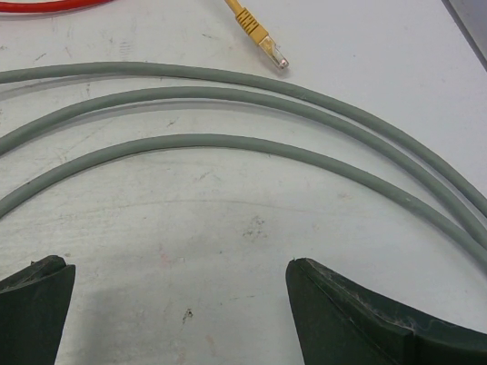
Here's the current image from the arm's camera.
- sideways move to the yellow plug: Right: 0.045 m
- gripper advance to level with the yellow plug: 0.156 m
